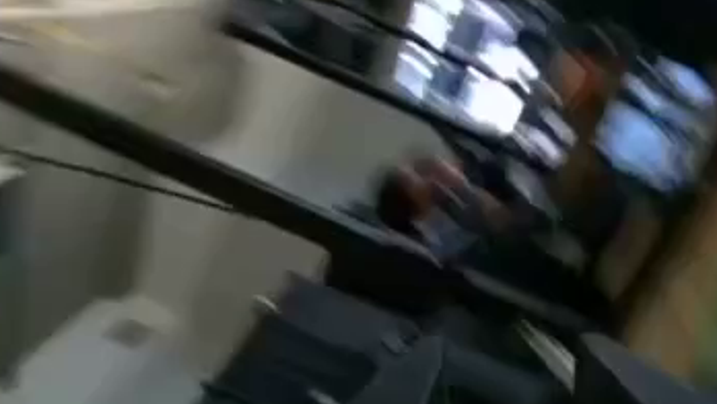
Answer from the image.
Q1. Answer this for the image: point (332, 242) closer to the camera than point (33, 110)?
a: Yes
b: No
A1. a: Yes

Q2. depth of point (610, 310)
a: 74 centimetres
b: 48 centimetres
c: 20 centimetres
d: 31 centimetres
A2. a: 74 centimetres

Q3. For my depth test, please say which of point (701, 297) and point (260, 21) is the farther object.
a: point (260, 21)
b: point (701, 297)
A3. a: point (260, 21)

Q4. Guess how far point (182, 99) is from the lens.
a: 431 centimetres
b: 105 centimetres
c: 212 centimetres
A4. a: 431 centimetres

